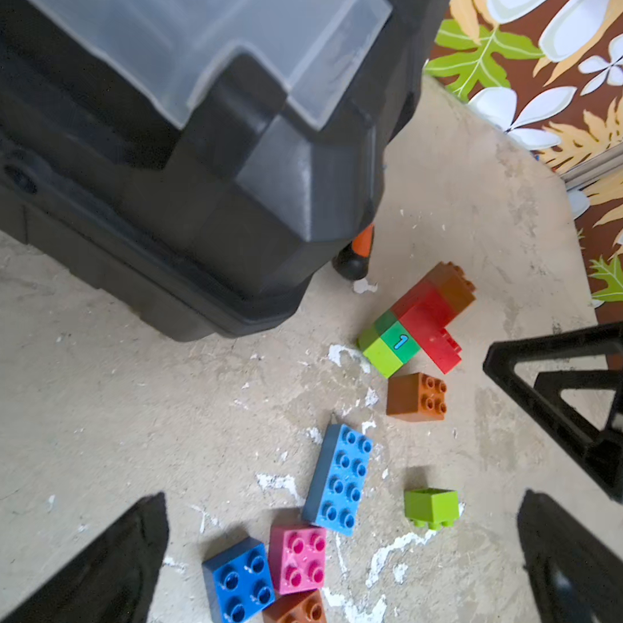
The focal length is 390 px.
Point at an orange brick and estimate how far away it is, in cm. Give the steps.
Location: (415, 393)
Edges: (387, 397), (444, 397)
Apparent size = 444 - 387 = 57 px
Real size ≈ 4.8 cm
Distance = focal length * real size / apparent size = 390 * 4.8 / 57 = 32.8 cm
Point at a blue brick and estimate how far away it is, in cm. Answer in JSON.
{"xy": [335, 493], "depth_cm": 26.2}
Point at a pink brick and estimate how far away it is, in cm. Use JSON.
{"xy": [297, 545], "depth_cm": 24.0}
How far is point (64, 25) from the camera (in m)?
0.092
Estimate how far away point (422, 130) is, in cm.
50.1
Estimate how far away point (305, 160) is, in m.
0.114
